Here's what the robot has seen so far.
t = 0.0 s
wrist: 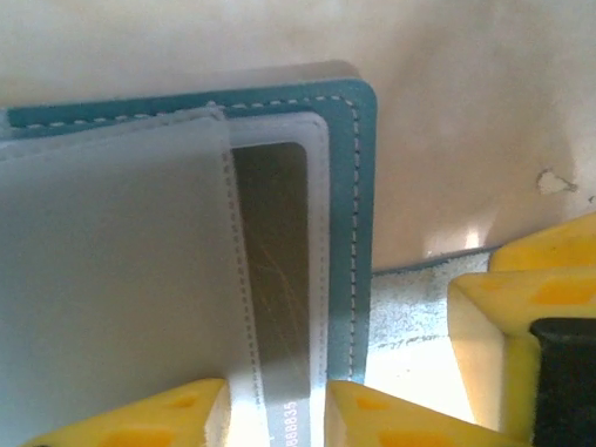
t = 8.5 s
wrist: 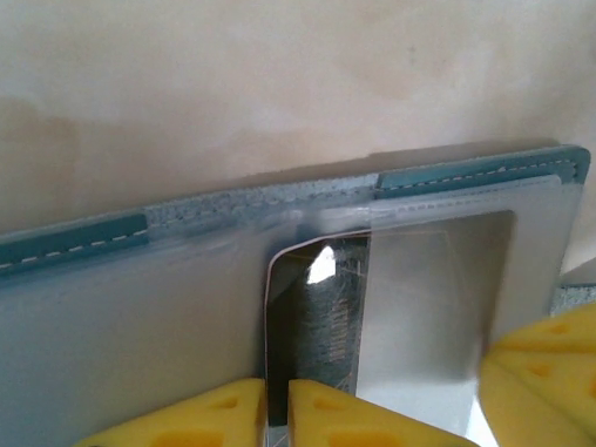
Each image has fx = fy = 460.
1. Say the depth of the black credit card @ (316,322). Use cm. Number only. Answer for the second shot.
9
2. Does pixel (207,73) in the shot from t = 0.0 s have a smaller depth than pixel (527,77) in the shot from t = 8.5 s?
yes
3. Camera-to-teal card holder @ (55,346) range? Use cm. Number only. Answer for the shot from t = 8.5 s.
7
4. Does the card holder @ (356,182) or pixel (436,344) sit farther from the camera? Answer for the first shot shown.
pixel (436,344)
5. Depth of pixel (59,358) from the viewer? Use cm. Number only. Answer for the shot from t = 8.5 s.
7
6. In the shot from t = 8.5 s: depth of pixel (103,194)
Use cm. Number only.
7
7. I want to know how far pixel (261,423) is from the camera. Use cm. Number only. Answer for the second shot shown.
8
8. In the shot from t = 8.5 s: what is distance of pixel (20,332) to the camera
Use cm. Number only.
7
